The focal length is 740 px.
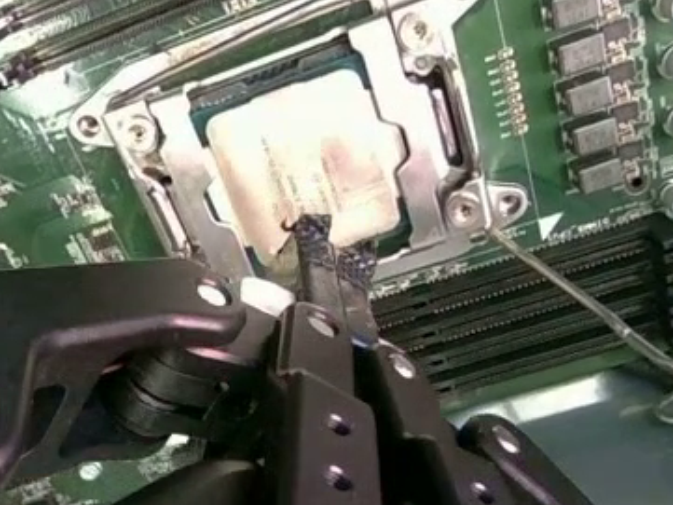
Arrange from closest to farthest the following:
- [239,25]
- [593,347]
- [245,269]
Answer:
[239,25]
[245,269]
[593,347]

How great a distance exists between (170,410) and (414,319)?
116 mm

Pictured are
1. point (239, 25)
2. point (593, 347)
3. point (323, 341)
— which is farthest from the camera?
point (593, 347)

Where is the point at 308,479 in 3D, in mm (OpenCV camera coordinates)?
(-3, 24, 78)

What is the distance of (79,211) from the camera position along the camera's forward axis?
0.629 feet

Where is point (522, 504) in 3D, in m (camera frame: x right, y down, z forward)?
(0.027, 0.036, 0.106)

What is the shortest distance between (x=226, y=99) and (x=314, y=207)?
34 mm

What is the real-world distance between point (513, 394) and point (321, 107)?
4.24 inches

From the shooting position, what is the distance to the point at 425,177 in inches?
7.36

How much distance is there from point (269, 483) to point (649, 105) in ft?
0.497

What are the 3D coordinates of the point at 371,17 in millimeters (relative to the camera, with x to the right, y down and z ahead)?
(7, -52, 171)

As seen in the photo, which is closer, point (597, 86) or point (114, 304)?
point (114, 304)

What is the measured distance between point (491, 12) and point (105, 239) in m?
0.110

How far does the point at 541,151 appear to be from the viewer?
0.637 feet

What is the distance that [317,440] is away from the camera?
8.6cm

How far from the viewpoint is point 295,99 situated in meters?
0.175

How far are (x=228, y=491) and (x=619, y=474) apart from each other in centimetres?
15.1

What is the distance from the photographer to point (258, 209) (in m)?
0.187

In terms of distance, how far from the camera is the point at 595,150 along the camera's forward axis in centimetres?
19.1

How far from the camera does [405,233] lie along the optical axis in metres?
0.197

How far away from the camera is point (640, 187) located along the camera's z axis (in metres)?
0.201

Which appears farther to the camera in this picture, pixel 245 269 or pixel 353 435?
pixel 245 269

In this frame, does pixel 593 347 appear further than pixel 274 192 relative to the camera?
Yes
